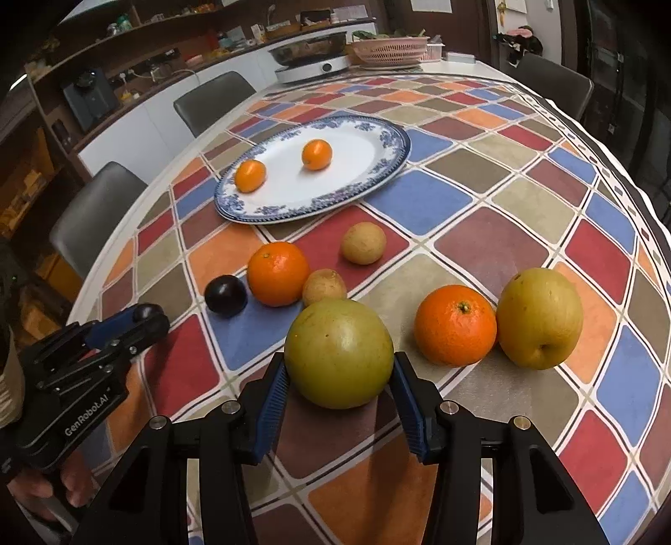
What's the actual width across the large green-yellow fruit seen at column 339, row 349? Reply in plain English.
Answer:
The large green-yellow fruit seen at column 339, row 349: about 5 centimetres.
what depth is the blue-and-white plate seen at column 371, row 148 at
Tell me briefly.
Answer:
Approximately 24 centimetres.
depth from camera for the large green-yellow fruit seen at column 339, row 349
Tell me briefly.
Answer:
Somewhere near 9 centimetres.
